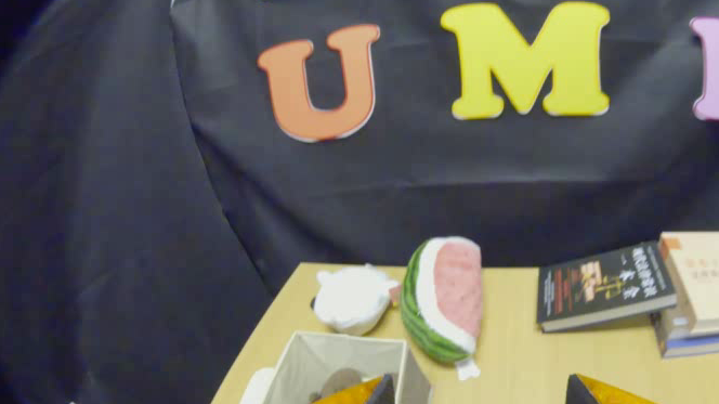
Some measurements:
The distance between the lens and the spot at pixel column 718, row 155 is 0.498 metres.
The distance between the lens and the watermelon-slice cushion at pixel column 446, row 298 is 0.566 metres.
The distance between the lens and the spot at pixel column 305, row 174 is 0.996 metres.
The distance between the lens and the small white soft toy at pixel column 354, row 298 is 0.673 metres.
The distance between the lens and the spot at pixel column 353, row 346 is 0.491 metres.
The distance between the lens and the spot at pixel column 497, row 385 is 0.484 metres.
